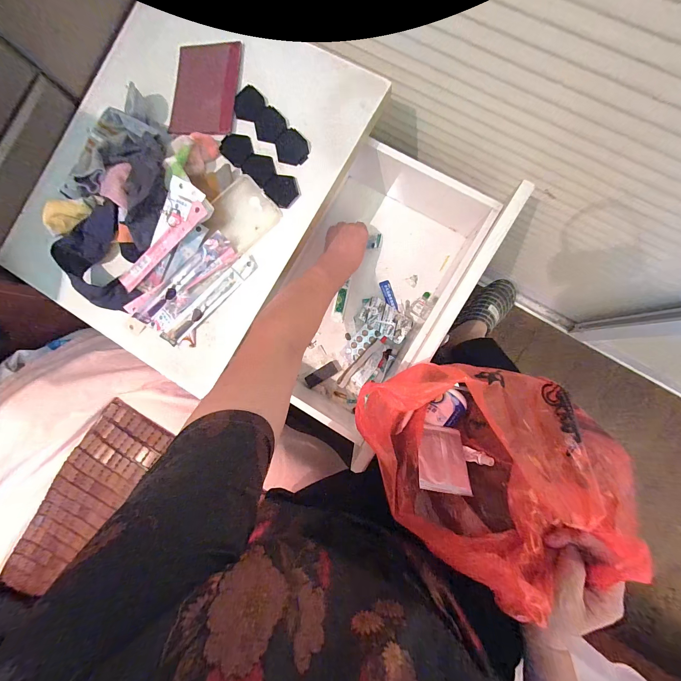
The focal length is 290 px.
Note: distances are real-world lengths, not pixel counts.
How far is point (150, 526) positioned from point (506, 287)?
890mm

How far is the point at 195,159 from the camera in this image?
439 mm

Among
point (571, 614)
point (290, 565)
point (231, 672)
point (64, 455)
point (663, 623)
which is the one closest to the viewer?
point (231, 672)

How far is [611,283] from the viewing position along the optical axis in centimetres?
68.0

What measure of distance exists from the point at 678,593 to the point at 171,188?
1.68m

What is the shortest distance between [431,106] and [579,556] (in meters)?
0.68

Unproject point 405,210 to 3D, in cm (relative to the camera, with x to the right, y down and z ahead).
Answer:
(13.5, -27.0, 60.3)

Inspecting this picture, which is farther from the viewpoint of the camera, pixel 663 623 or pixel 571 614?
pixel 663 623

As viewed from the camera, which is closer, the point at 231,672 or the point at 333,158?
the point at 231,672

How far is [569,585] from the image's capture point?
0.957ft

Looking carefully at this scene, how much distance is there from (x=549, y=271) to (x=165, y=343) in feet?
2.93

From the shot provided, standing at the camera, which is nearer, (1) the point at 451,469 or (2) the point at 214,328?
(1) the point at 451,469

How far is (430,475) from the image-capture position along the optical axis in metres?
0.37

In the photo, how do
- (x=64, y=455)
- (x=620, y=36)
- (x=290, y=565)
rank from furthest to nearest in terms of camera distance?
1. (x=64, y=455)
2. (x=620, y=36)
3. (x=290, y=565)

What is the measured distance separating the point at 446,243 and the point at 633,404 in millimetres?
844

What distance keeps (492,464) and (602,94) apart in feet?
1.58

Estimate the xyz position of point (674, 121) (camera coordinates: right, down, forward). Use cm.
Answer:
(38.8, -25.5, 33.7)

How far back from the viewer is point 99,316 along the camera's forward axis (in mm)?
463

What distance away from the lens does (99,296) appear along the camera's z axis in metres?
0.45

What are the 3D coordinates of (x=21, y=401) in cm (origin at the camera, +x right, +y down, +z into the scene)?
(-52.6, 10.0, 47.8)

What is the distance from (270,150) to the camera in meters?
0.45

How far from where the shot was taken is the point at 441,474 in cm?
37.5

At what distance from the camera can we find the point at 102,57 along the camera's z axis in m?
0.49
